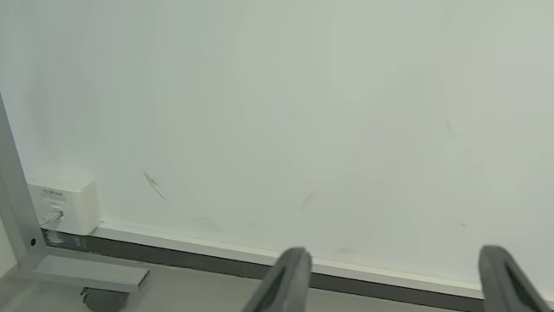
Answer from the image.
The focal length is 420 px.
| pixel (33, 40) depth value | 28.8 in |
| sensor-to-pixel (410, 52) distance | 23.2 in |
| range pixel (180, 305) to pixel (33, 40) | 18.1 in |
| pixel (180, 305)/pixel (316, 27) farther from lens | pixel (180, 305) |
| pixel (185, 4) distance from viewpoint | 25.6 in |
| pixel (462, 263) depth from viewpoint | 27.4 in |
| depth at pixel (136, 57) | 27.5 in |
